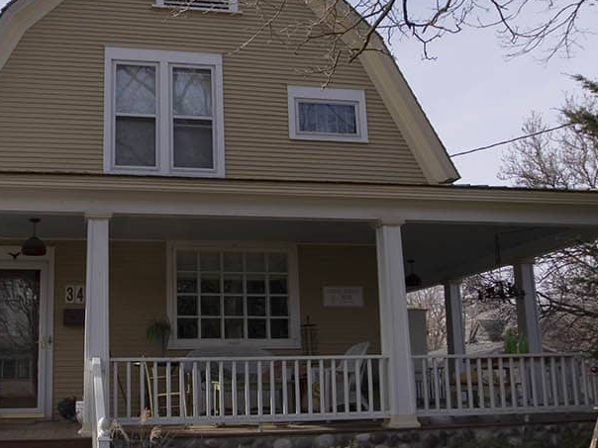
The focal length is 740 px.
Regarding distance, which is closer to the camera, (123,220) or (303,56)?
(123,220)

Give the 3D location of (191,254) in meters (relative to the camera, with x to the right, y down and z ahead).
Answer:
(-1.44, 0.41, 9.78)

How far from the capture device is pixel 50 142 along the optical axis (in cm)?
916

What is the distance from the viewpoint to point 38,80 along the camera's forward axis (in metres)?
9.31

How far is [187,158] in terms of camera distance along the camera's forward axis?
31.9 feet

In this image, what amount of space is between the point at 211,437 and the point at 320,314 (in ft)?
11.9

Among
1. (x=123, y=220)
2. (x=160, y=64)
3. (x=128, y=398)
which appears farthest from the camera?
(x=160, y=64)

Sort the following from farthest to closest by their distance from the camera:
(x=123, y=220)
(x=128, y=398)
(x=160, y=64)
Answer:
(x=160, y=64) → (x=123, y=220) → (x=128, y=398)

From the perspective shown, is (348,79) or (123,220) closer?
(123,220)

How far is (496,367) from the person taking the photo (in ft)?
28.4

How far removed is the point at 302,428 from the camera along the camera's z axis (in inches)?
289

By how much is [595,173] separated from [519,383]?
1603 cm

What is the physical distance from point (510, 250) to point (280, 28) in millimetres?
4376

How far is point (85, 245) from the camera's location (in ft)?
30.4

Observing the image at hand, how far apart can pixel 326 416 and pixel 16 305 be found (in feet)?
14.0

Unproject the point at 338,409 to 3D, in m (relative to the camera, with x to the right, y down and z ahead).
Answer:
(0.38, 1.94, 7.87)

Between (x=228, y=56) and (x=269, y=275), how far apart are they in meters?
3.02

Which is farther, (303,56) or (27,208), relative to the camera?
(303,56)

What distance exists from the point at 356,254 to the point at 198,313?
2.42 m

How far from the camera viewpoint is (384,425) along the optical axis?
7761 millimetres

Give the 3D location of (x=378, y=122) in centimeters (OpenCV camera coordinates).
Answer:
(104, -140, 1061)

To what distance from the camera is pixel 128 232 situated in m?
9.18

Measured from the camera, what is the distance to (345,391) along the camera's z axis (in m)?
7.58
